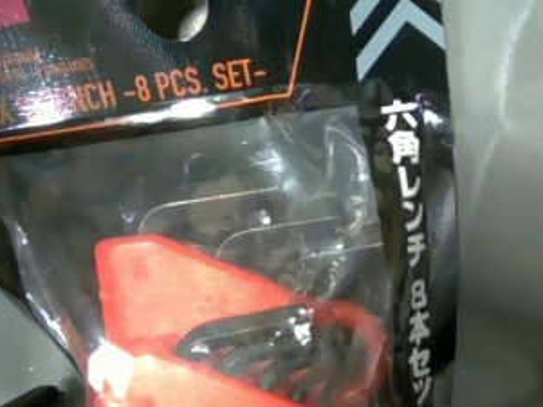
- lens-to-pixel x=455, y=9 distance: 101 mm
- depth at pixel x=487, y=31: 101 mm
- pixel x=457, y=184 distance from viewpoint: 100 mm
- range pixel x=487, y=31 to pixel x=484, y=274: 44 mm
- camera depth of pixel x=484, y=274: 101 mm
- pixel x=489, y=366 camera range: 102 mm
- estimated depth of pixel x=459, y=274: 100 mm
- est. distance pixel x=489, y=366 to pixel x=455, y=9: 65 mm
